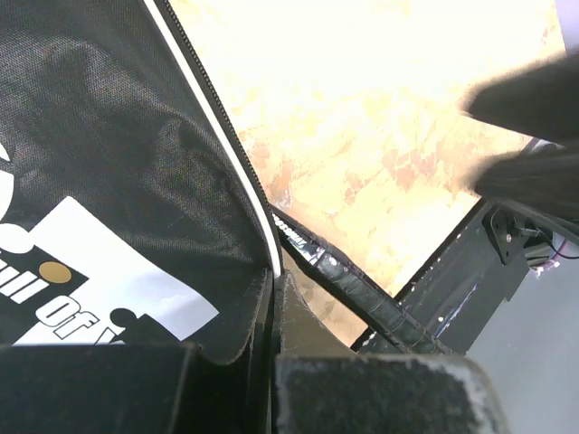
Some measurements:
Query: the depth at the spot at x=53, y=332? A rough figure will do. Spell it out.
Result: seventeen centimetres
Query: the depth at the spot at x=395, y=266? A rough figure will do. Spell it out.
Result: thirty-three centimetres
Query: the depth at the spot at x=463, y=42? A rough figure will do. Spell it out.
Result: thirty-nine centimetres
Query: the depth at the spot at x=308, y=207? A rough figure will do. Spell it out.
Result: twenty-eight centimetres
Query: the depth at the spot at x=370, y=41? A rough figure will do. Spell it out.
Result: thirty-one centimetres
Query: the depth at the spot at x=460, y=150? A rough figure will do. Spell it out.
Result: thirty-nine centimetres
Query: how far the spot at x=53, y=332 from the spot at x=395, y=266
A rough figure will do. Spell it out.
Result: twenty-seven centimetres
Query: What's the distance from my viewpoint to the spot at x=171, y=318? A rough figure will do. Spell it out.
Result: eighteen centimetres
